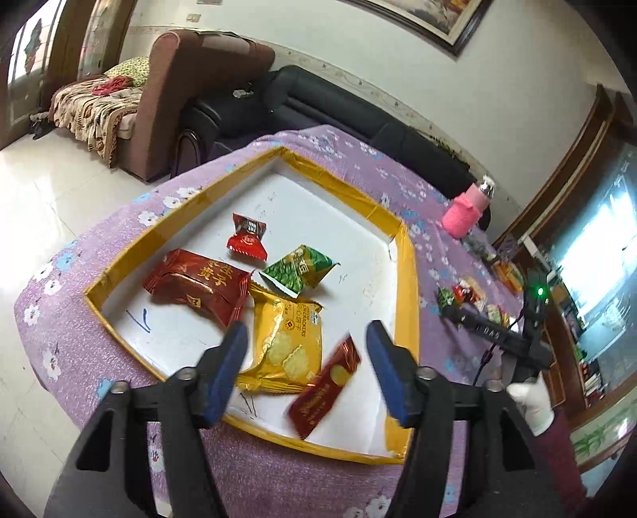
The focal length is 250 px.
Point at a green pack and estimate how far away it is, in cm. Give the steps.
Pixel: (299, 269)
Edge pixels: (280, 287), (317, 250)
Apparent size = √((317 − 280)² + (287 − 250)²) = 52 px
True size ≈ 4.5 cm
Distance = focal length × true size ÷ apparent size = 250 × 4.5 ÷ 52 = 21.6 cm
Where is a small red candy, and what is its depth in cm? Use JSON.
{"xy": [247, 239], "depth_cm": 21.5}
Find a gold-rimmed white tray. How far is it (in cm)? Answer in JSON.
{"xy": [408, 287], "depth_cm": 26.1}
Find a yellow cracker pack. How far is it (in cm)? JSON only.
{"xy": [287, 345], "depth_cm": 15.2}
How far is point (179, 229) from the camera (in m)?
0.183
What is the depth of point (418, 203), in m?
0.597
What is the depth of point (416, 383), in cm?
7.2
